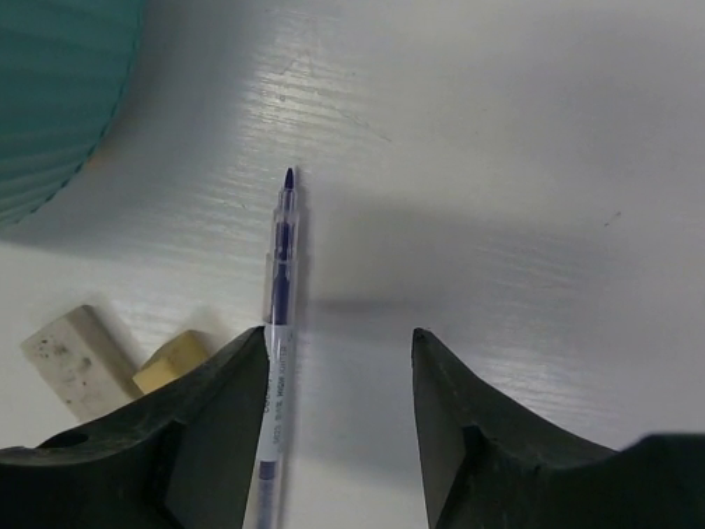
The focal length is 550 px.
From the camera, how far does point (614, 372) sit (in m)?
0.169

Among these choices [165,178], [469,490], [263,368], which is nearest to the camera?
[469,490]

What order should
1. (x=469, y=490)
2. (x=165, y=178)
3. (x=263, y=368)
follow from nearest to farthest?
(x=469, y=490) < (x=263, y=368) < (x=165, y=178)

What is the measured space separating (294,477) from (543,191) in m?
0.123

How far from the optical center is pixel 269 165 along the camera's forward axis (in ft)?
0.517

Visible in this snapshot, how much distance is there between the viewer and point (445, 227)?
16.0cm

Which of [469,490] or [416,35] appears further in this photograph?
[416,35]

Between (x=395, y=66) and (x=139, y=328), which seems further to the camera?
(x=139, y=328)

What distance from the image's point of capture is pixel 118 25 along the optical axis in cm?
11.7

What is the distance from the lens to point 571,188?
0.506 feet

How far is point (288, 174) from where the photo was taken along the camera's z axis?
157 millimetres

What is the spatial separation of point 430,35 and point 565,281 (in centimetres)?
8.0

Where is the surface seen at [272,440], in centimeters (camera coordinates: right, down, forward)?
(-2.6, 5.7, 17.8)

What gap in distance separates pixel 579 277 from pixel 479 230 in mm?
34

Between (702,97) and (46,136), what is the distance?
160 mm

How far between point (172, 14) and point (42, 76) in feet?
0.209

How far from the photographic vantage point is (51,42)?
0.307ft

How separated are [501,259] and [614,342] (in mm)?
45

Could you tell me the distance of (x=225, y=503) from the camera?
0.339 ft

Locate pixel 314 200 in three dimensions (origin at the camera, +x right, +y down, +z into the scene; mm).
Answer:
(-11, -18, 160)

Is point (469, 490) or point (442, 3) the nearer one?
point (469, 490)

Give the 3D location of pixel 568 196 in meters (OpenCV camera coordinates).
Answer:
(0.061, -0.019, 0.155)

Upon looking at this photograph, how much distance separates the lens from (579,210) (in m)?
0.156
